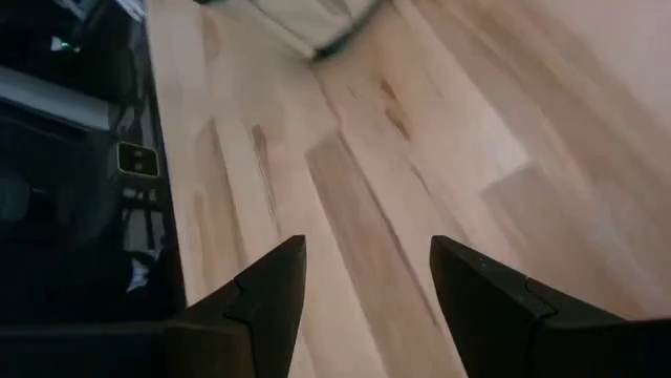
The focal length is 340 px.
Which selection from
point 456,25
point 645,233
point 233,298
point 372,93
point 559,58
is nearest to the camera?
point 233,298

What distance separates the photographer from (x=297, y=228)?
0.882 ft

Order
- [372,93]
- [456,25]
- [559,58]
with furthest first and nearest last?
[372,93] → [456,25] → [559,58]

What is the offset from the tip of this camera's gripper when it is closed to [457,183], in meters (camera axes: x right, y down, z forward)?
(0.058, -0.022, 0.093)

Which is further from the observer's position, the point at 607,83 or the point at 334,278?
the point at 334,278

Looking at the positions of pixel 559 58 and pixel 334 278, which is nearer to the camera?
pixel 559 58

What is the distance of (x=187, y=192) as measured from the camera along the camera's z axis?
0.37 meters

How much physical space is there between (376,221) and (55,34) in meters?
0.84

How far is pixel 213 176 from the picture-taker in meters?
0.35

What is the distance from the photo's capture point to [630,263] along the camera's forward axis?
5.92 inches

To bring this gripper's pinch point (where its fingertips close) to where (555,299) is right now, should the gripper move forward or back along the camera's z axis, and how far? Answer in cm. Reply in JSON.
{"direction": "back", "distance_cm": 4.5}

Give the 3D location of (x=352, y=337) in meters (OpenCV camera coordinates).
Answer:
(0.007, 0.098, 0.223)

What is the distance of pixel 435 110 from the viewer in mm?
220

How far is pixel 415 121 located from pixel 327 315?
14.7 cm

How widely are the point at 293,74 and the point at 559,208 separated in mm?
237

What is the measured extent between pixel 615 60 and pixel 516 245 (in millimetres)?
105

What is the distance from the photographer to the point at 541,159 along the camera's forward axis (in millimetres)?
179

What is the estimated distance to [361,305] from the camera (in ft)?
0.73

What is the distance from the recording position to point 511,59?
19.8cm

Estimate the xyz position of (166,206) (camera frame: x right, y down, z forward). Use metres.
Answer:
(-0.207, 0.020, 0.394)

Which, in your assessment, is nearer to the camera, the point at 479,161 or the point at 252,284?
the point at 252,284

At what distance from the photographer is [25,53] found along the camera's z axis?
65.6cm

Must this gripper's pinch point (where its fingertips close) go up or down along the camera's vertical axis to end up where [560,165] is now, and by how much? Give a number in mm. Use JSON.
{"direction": "up", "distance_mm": 31}

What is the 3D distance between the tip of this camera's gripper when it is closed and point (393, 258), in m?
0.11

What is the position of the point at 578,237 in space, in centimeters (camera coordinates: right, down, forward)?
(11.5, 2.4, 16.3)

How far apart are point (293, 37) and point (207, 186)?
0.18 m

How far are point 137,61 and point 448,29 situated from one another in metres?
0.51
